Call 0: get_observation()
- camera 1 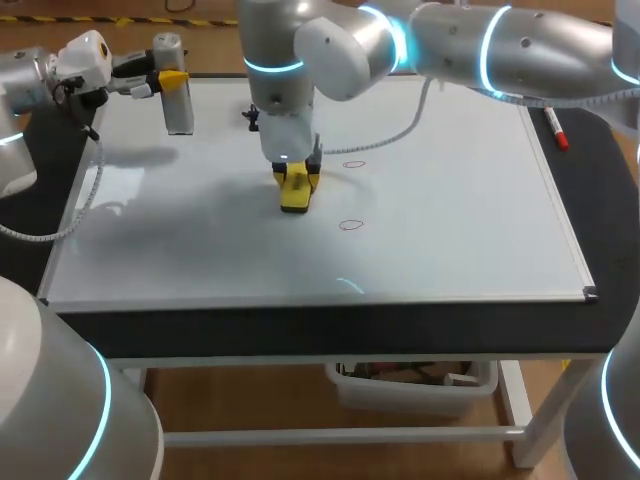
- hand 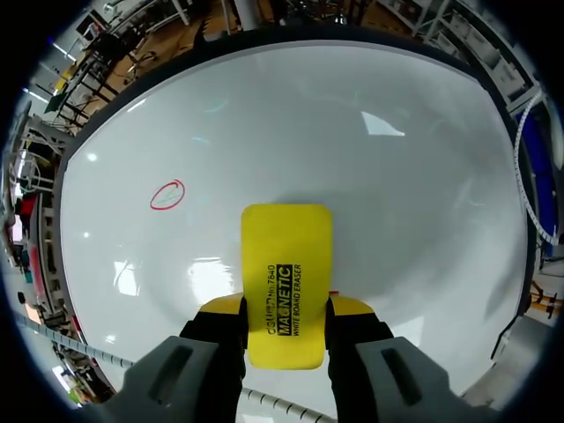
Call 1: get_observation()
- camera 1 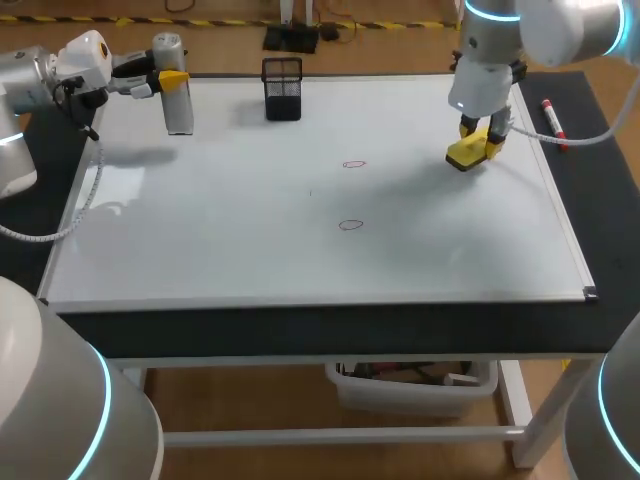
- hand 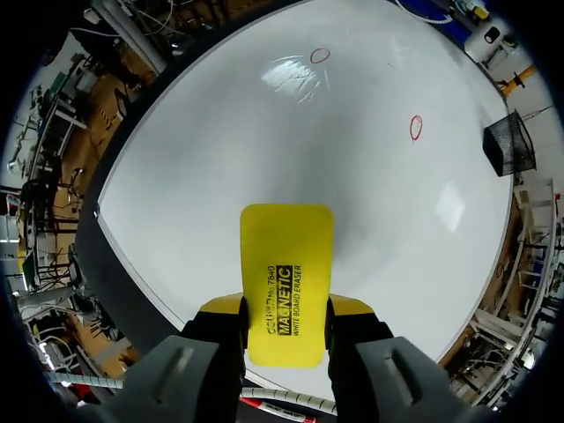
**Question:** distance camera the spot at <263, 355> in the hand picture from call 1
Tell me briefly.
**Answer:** Looks like 8.6 centimetres.

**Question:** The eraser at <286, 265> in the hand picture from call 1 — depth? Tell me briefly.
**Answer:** Approximately 8.7 centimetres.

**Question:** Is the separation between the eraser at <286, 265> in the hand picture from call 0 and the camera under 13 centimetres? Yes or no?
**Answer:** yes

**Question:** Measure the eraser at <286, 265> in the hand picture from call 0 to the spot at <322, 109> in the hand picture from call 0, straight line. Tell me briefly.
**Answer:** Close to 12.1 centimetres.

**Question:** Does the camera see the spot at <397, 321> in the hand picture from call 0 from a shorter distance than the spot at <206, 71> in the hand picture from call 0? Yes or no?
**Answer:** yes

